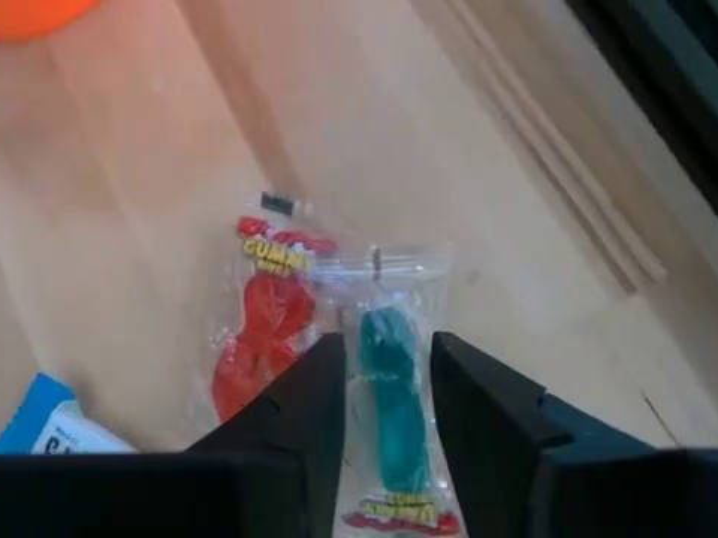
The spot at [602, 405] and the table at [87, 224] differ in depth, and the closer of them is the spot at [602, 405].
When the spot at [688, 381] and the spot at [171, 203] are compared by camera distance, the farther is the spot at [171, 203].
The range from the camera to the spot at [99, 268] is 14.2 cm.
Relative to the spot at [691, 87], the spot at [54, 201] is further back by 3.3 cm.
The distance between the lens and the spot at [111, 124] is 14.8 cm.
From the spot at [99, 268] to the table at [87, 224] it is 1.4 cm.
